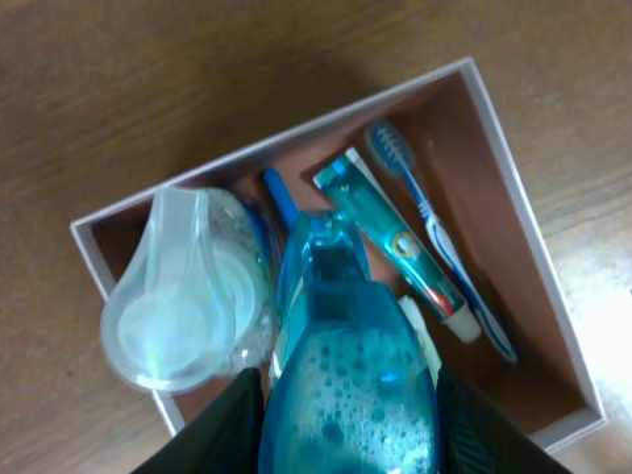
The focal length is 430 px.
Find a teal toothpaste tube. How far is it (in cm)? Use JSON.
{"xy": [345, 182], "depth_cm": 28.3}
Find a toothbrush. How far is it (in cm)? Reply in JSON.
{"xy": [393, 152], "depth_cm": 27.5}
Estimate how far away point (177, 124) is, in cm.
27.8
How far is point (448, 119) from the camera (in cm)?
24.8
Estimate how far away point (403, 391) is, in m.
0.074
